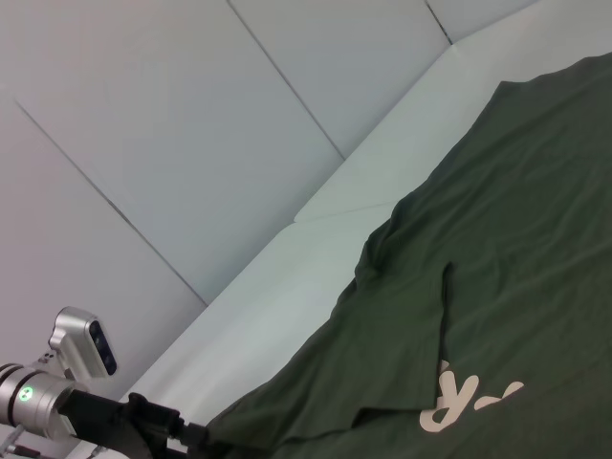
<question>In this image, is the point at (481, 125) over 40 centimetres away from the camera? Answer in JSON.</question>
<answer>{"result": true}</answer>
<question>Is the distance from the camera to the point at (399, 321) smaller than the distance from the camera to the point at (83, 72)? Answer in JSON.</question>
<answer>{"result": true}</answer>
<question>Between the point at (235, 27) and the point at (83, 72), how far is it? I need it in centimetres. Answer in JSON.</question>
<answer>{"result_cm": 28.9}</answer>
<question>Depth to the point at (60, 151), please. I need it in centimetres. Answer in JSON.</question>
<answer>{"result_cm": 92.6}</answer>
